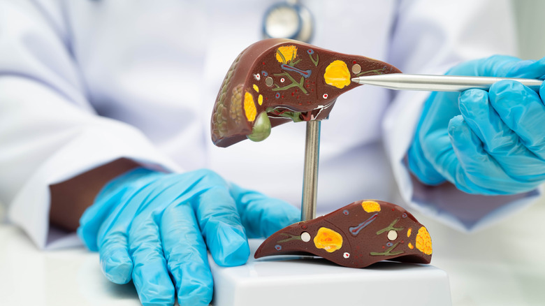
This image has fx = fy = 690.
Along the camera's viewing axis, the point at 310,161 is 43.3 cm out.
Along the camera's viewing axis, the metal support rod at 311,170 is 43.4 cm out.
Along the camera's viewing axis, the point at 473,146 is 46.0 cm out.
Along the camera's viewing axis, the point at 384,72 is 41.8 cm out.
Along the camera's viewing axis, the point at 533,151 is 45.3 cm out.
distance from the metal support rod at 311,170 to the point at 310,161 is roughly 0.6 cm
